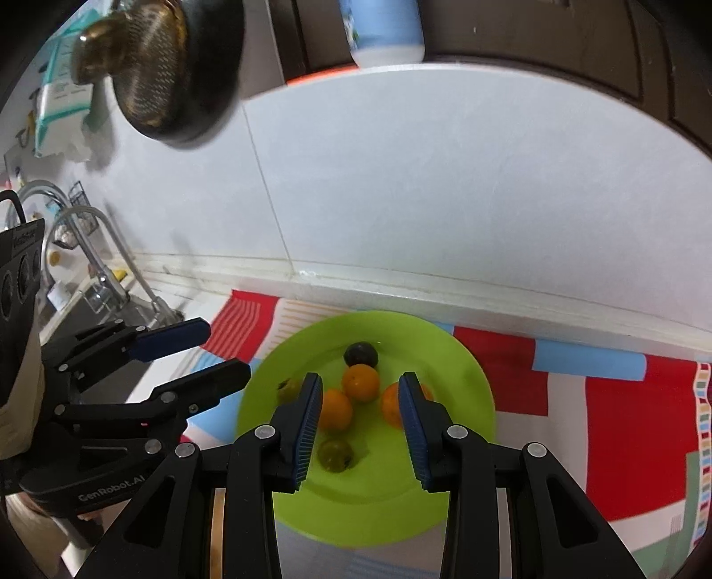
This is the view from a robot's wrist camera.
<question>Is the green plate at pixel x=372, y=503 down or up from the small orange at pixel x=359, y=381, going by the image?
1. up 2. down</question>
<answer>2</answer>
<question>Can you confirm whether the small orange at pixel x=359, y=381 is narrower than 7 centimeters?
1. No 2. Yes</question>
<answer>2</answer>
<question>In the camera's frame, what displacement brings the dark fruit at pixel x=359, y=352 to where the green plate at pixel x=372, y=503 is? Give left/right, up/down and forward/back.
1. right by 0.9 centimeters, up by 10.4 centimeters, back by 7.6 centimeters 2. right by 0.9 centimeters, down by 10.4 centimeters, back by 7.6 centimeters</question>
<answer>2</answer>
